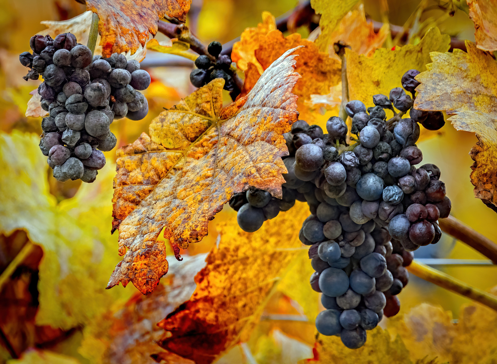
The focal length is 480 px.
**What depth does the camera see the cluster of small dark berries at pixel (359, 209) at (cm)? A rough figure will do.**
22 cm

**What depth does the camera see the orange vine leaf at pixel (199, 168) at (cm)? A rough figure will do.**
21 cm

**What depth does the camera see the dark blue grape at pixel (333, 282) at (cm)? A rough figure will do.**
24 cm

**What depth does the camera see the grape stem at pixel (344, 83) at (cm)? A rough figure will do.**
25 cm

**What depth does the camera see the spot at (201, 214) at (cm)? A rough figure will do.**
19 cm

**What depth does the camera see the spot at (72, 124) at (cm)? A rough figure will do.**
19 cm

